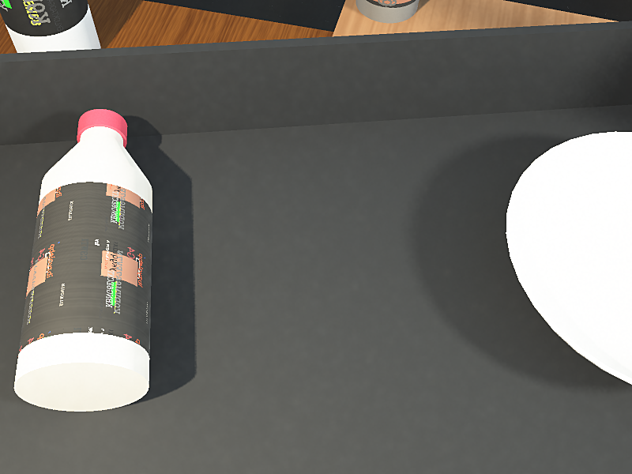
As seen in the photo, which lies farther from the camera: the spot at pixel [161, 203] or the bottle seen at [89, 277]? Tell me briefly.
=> It would be the spot at pixel [161, 203].
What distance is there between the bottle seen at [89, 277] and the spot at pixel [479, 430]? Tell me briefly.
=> About 8.6 inches, straight-line.
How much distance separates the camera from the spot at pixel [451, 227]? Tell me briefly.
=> 17.1 inches or so.
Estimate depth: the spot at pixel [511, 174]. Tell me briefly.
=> 18.2 inches or so.
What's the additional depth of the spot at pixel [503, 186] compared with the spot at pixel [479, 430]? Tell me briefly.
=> Looks like 3.7 inches.
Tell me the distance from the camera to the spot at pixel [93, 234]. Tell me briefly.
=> Looks like 13.7 inches.
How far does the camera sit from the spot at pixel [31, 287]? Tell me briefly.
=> About 13.4 inches from the camera.
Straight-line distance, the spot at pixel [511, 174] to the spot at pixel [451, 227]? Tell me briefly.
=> They're about 2.6 inches apart.
